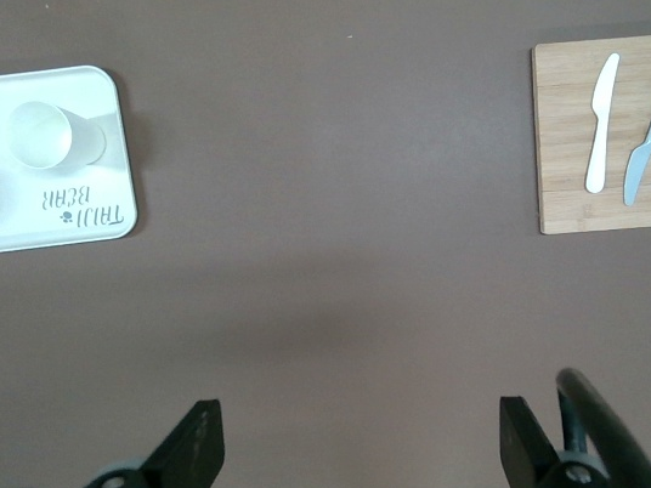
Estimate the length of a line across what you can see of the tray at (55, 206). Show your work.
True size ≈ 22.1 cm
Edges: (49, 71), (70, 243)
Apparent size = √((70 − 49)² + (243 − 71)²) = 173 px
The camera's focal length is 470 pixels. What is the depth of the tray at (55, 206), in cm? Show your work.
Depth = focal length × true size ÷ apparent size = 470 × 22.1 ÷ 173 = 60.0 cm
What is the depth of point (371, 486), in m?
0.65
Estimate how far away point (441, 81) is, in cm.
59.9
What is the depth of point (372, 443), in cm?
64.3
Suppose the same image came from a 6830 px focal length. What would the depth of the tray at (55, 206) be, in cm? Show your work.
Depth = focal length × true size ÷ apparent size = 6830 × 22.1 ÷ 173 = 872.5 cm
